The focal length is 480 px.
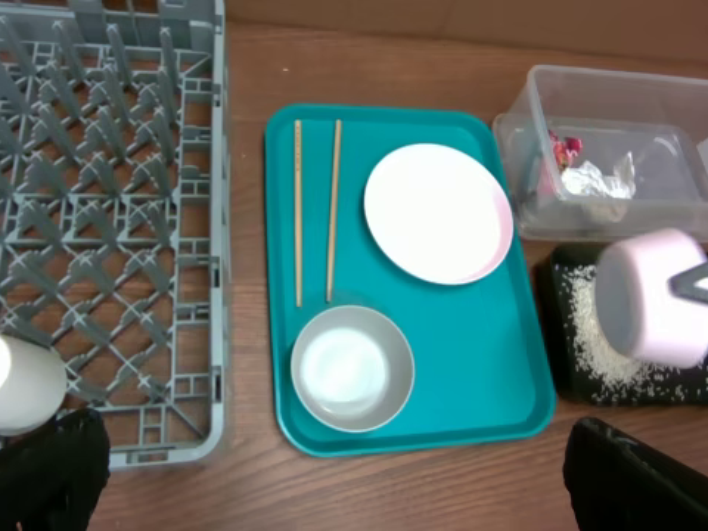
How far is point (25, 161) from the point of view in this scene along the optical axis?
0.496 meters

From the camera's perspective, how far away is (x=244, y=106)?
0.595 metres

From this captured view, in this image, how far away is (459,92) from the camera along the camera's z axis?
681 millimetres

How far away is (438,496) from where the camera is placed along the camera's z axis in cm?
47.8

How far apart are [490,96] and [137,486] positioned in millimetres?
646

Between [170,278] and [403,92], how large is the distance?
397 millimetres

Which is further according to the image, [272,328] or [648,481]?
[272,328]

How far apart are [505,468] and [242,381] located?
287mm

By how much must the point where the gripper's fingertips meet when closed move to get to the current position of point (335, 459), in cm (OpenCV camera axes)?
(-1.4, 15.7, 37.4)

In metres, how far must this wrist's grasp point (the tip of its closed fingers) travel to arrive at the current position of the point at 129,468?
0.314

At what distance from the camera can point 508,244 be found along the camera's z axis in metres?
0.579

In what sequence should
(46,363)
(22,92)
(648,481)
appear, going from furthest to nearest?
(22,92) → (46,363) → (648,481)

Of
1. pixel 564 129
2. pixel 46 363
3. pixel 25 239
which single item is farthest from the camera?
pixel 564 129

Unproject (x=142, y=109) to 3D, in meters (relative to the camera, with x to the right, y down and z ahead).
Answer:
(-0.244, -0.179, 0.543)

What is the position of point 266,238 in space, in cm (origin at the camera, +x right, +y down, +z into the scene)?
(-9.9, -3.1, 53.7)

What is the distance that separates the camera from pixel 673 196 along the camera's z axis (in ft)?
2.236

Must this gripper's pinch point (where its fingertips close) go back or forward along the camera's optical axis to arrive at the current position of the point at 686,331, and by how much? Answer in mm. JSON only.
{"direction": "forward", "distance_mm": 269}

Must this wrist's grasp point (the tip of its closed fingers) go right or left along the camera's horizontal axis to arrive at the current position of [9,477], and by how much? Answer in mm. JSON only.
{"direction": "left", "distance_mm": 45}

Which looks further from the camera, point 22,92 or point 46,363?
point 22,92

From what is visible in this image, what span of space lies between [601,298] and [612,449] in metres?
0.401

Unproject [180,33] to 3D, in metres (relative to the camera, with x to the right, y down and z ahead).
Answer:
(-0.207, -0.277, 0.562)

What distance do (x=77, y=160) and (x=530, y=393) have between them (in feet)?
1.825

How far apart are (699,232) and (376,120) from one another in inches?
17.78

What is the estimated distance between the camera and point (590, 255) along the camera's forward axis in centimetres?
60.4

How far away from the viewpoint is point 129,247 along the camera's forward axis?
49.0cm

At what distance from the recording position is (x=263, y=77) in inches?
24.32

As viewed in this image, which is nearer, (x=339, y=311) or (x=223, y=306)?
(x=223, y=306)
